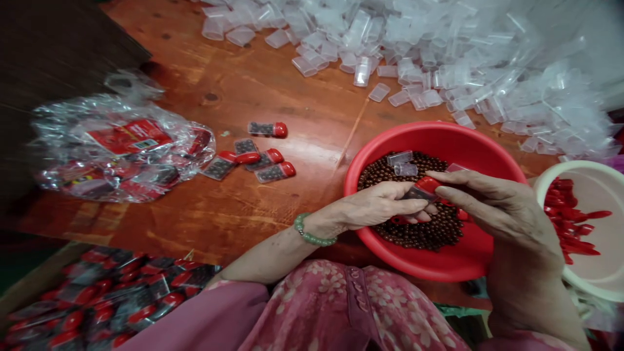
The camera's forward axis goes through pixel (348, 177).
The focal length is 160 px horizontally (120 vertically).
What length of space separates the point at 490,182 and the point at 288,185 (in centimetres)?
30.7

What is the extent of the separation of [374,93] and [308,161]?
0.908 ft

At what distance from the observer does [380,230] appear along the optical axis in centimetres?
28.5

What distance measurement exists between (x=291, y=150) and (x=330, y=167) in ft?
0.310

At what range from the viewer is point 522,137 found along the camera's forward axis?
46.8 centimetres

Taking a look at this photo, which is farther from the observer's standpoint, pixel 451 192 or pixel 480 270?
pixel 480 270

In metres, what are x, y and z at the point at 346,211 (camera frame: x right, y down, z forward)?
(-0.002, 0.045, 0.155)

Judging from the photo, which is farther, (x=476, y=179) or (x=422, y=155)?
(x=422, y=155)

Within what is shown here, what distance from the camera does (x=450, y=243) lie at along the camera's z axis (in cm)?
29.6

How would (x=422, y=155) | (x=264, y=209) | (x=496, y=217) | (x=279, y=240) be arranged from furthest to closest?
(x=422, y=155)
(x=264, y=209)
(x=279, y=240)
(x=496, y=217)

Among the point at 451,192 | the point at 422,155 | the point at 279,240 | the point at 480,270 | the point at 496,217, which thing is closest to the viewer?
the point at 496,217

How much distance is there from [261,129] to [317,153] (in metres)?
0.128

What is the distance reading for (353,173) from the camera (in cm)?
23.0

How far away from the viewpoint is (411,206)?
0.550 feet

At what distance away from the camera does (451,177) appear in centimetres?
16.0

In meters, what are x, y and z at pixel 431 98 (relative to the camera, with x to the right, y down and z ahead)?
(0.214, -0.268, 0.405)

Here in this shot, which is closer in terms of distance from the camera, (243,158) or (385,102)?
(243,158)

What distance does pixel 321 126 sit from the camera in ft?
1.161

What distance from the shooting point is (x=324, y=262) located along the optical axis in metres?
0.265

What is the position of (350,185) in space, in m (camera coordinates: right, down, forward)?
(0.003, 0.015, 0.225)

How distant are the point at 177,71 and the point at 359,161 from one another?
44.3cm

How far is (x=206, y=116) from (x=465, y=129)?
1.619 ft

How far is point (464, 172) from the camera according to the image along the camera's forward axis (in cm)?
15.5
